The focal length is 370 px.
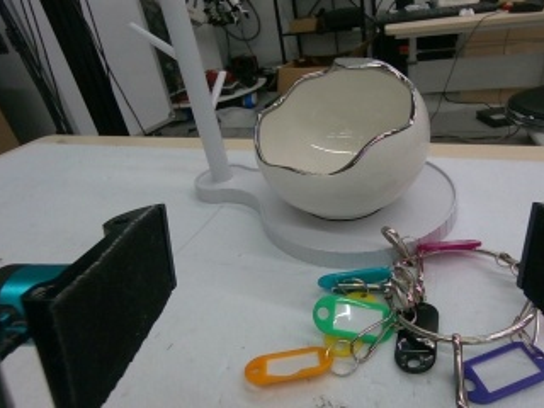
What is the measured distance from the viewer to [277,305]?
0.244 metres

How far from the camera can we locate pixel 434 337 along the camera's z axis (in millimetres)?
184

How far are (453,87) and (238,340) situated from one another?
7.526 feet

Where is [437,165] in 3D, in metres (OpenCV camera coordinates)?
(0.169, -0.039, 0.362)

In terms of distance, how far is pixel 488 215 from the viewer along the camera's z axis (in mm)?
281

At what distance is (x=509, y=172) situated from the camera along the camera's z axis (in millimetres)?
328

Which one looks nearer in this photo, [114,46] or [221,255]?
[221,255]

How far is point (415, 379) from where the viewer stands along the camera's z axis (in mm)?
182

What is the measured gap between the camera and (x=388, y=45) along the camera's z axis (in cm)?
182.2

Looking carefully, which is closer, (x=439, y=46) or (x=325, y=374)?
(x=325, y=374)

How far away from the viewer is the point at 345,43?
2.858 metres

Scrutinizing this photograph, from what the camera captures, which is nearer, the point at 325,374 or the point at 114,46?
the point at 325,374

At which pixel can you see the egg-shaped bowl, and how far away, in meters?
[345, 141], 0.327 meters

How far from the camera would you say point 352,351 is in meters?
0.201

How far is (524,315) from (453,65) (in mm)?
2223

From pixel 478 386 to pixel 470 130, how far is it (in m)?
2.050

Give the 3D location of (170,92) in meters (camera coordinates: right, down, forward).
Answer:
(-0.734, -0.819, 2.788)
